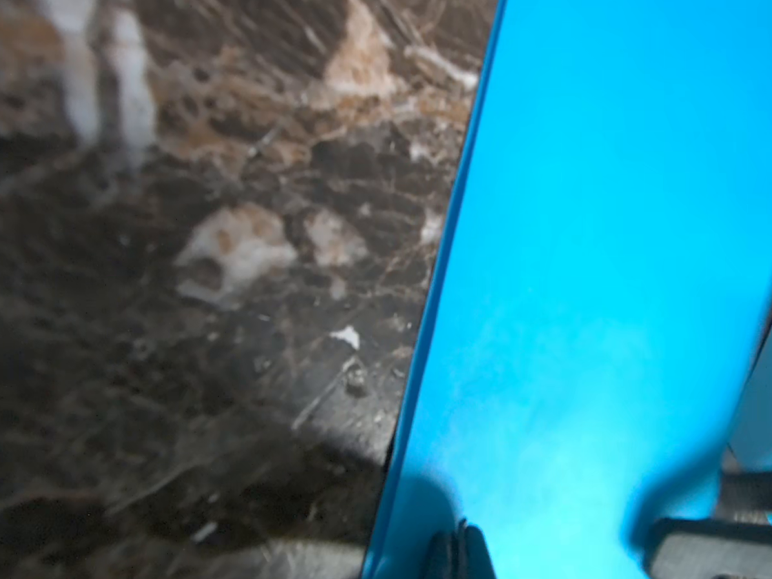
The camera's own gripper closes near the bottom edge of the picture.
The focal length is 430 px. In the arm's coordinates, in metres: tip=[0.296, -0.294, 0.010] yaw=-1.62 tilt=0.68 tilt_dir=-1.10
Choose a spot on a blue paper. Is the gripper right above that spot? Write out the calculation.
Blue paper: pixel (661, 60)
Going straight down, the gripper lands at: (441, 540)
Offset right in the picture: about 0.057 m
Offset up in the picture: about 0.102 m
Picture right, in the arm's axes = (cos(yaw), sin(yaw)) = (cos(-1.62), sin(-1.62)) = (-0.049, -0.999)
Picture up, in the arm's axes = (-sin(yaw), cos(yaw)) = (0.999, -0.049)
Move = offset right * picture right + offset up * picture up = 0.057 * (-0.049, -0.999) + 0.102 * (0.999, -0.049) = (0.099, -0.062) m
Goal = tip + move = (0.296, -0.294) + (0.099, -0.062) = (0.395, -0.356) m
Length of the move = sqrt(0.099^2 + (-0.062)^2) = 0.117 m
Lined up (within 0.02 m)? 0.117 >= 0.02, so no
